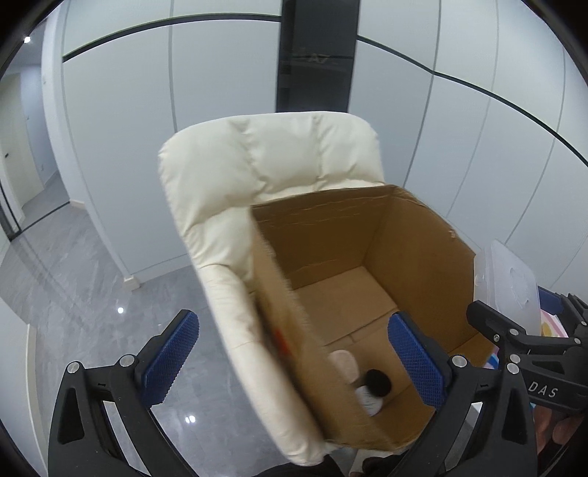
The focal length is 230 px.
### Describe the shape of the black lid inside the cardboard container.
The black lid is round.

### What is the true 3D distance from the cream armchair at pixel x=265, y=161 to the black-capped jar at pixel x=373, y=389 in inches? Digits only.
17.8

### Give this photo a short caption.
Gripper over an open cardboard box

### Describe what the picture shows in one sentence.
A black gripper with blue pads is in front of an open cardboard box holding a few small items, which sits on a cream padded chair in a room with white curved panels and a shiny grey floor.

